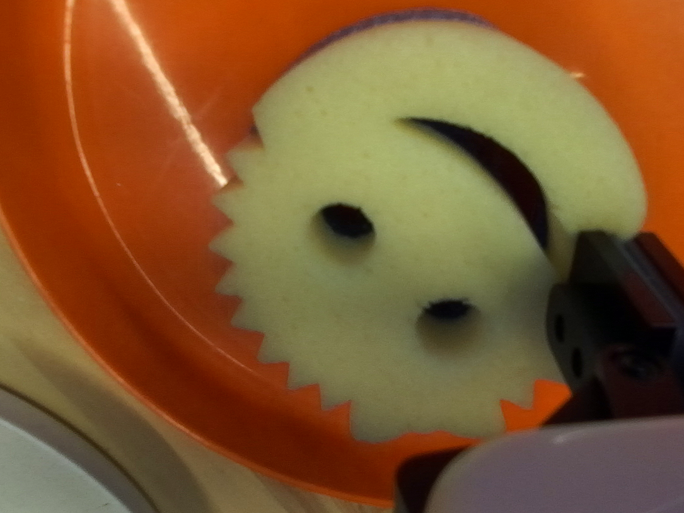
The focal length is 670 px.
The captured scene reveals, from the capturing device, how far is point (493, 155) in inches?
5.97

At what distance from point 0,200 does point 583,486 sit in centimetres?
15.7

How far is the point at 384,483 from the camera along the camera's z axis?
0.711 ft

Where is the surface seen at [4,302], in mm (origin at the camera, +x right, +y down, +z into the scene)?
(-107, 15, 214)

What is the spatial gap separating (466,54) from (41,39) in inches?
4.37

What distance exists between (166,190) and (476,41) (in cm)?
10.2

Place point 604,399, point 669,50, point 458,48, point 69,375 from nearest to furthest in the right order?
point 604,399 < point 458,48 < point 669,50 < point 69,375

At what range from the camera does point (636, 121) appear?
186 millimetres

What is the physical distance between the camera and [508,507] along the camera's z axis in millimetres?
69

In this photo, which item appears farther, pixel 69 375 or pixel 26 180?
pixel 69 375

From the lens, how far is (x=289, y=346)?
17.7 cm

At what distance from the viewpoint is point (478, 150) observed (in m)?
0.151

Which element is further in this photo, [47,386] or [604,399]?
[47,386]

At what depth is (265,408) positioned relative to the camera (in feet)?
0.723

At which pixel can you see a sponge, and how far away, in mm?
(421, 194), 152 mm

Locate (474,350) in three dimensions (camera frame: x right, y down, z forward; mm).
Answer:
(34, 24, 170)

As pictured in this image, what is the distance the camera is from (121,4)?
0.578ft

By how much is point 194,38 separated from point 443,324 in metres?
0.099
